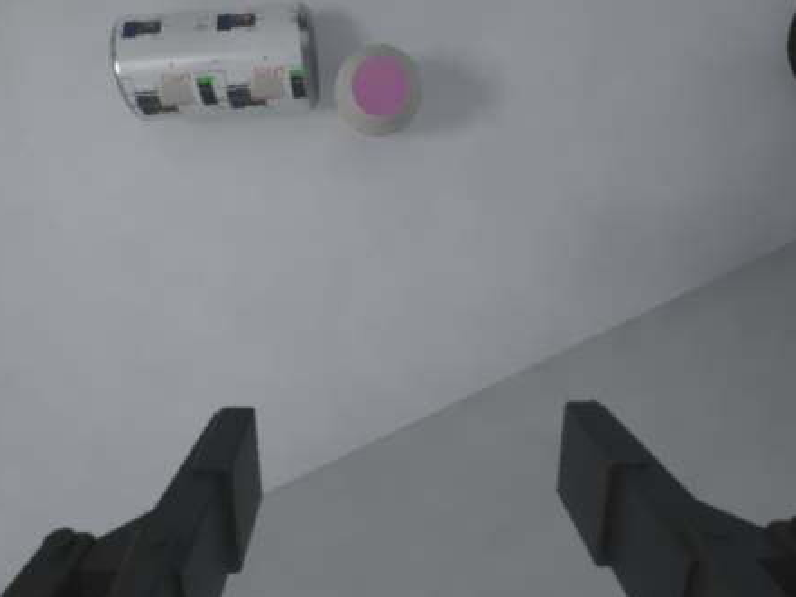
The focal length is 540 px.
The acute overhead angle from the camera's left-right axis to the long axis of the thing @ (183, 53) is 3 deg.
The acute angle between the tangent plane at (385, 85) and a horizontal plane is 0 deg.
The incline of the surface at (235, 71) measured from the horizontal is 16 deg.
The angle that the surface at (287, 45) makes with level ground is 5 deg.
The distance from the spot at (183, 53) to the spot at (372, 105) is 13 centimetres.
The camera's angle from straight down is 17 deg.
